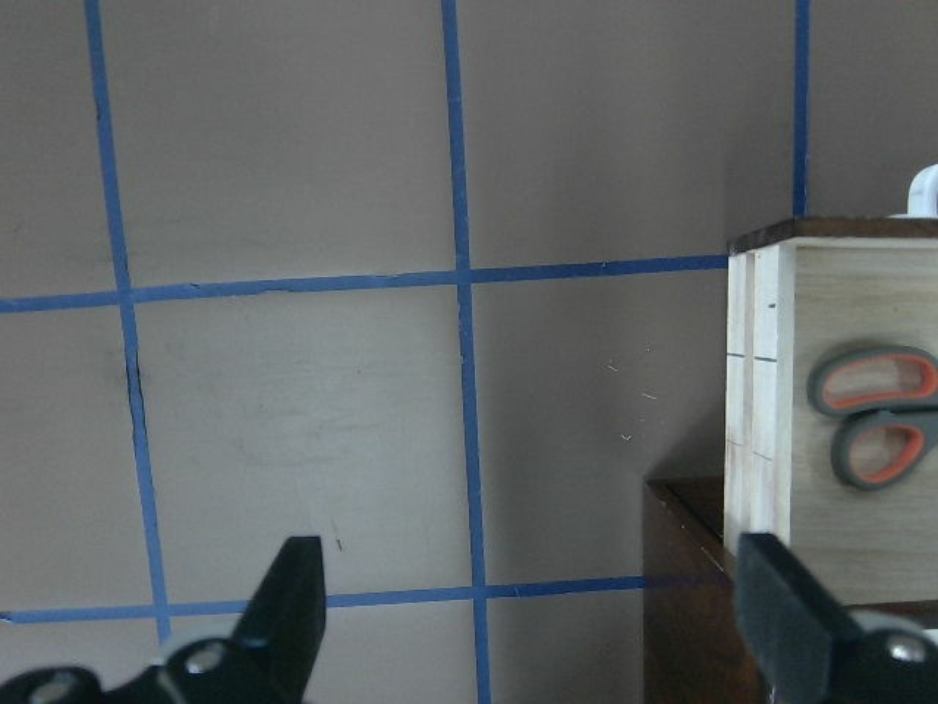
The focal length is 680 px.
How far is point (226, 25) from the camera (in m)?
0.47
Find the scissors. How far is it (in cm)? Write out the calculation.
Position in the image: (881, 389)
Edge pixels: (872, 348), (872, 489)
Apparent size = 489 - 348 = 141 px
True size ~ 8.4 cm
Depth = focal length * true size / apparent size = 680 * 8.4 / 141 = 40.5 cm
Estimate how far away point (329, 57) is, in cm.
47.5
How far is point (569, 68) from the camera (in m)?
0.47
